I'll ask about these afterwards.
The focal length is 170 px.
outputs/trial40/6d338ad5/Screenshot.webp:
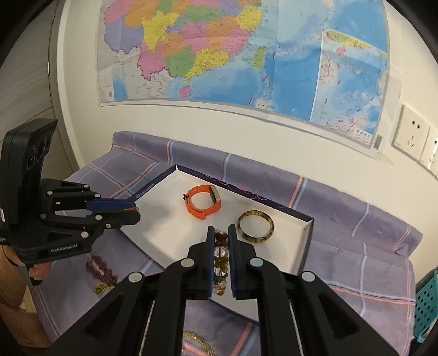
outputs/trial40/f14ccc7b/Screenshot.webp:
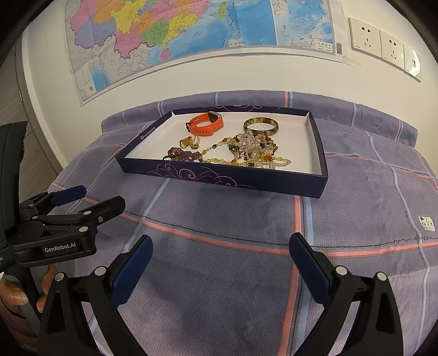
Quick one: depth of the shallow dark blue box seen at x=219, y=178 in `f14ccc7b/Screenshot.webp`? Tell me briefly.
Depth: 18.8 cm.
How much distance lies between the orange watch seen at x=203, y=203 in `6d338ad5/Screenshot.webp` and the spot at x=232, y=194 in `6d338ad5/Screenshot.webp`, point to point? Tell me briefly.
Best guess: 5.7 cm.
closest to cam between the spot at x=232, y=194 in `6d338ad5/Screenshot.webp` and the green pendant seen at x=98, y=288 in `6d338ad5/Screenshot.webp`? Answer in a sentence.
The green pendant seen at x=98, y=288 in `6d338ad5/Screenshot.webp` is nearer the lens.
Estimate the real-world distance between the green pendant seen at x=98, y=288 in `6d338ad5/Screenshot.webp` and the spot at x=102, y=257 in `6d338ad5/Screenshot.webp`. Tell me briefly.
Just about 5.6 cm.
